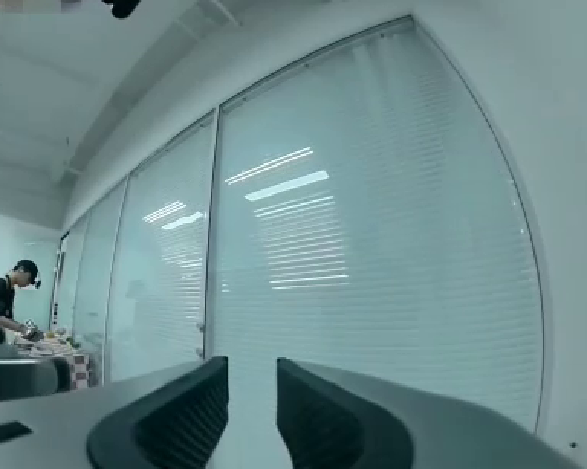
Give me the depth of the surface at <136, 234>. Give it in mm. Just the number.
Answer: 1355
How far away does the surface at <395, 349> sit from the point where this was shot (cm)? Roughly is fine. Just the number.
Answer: 58
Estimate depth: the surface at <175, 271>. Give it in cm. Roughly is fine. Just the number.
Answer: 106
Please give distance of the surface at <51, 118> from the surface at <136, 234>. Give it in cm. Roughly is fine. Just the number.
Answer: 254
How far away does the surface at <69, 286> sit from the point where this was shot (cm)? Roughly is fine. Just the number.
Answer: 205
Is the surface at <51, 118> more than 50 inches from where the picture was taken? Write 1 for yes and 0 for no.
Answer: 1
